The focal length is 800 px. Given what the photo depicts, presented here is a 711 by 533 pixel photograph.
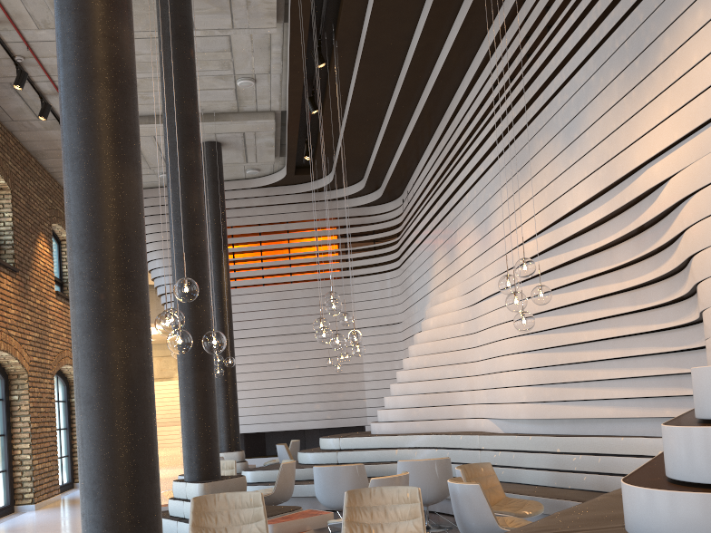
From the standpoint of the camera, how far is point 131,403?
3665mm

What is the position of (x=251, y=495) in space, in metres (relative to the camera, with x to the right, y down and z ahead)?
(-0.80, 1.76, 6.01)

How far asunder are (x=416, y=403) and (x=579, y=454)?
3427mm

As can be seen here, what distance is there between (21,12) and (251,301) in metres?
8.11

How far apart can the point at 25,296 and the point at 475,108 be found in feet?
26.0

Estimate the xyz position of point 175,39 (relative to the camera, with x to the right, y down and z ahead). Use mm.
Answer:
(-1870, -2335, 8588)

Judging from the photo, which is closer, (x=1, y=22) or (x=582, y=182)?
(x=582, y=182)

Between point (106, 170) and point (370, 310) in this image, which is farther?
point (370, 310)

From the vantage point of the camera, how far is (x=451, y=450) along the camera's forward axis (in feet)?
32.1

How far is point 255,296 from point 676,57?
12.3 m

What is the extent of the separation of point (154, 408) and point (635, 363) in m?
4.60

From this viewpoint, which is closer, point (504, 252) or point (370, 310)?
point (504, 252)

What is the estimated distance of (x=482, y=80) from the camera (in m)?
9.82

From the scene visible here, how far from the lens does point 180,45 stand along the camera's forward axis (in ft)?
28.2

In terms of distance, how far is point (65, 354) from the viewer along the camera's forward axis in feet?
50.3

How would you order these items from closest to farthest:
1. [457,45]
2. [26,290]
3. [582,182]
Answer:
[582,182] < [457,45] < [26,290]

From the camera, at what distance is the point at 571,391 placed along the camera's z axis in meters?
7.78

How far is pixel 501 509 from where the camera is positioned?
6.92 m

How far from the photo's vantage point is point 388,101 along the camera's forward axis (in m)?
12.1

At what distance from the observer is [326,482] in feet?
26.4

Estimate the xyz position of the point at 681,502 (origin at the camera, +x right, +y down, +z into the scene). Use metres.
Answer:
(0.94, 0.68, 2.27)

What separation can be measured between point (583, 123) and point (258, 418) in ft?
37.2

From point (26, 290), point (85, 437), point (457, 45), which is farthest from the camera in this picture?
point (26, 290)
